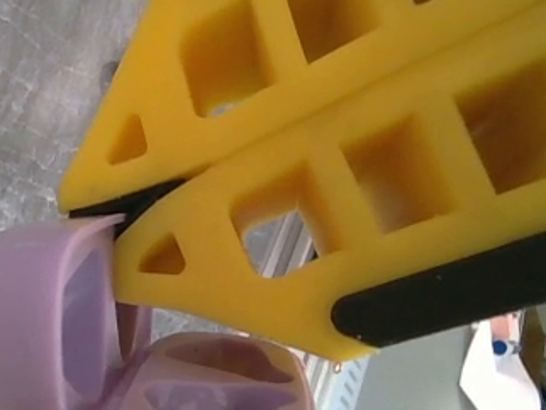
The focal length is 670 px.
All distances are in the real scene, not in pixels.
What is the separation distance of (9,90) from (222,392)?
0.681ft

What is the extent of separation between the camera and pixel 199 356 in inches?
3.16

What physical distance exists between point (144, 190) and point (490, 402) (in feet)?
2.562

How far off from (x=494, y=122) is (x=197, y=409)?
0.043 m

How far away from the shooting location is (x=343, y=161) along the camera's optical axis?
6.8 centimetres

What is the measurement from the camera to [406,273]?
0.065 metres

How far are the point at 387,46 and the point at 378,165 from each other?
14 millimetres

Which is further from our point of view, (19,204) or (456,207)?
(19,204)

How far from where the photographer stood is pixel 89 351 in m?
0.066

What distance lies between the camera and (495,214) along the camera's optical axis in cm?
6.3

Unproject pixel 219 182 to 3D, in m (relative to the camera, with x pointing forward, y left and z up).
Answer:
(0.072, 0.006, 0.002)

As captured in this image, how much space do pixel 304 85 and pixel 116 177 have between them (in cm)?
2.4

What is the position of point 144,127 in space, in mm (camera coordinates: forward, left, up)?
(75, 15, 9)

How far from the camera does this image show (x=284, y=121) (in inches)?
2.74

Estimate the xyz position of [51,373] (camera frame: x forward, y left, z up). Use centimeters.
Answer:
(5.6, 1.9, -1.5)

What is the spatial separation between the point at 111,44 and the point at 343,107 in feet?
0.802

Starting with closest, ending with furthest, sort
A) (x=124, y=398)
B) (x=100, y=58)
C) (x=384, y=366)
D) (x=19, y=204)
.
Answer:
(x=124, y=398)
(x=19, y=204)
(x=100, y=58)
(x=384, y=366)

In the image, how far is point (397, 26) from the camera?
0.066 metres

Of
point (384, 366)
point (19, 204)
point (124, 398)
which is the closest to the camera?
point (124, 398)

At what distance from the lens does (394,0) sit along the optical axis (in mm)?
66

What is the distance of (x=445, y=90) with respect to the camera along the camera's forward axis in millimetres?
65

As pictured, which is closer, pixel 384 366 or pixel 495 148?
pixel 495 148
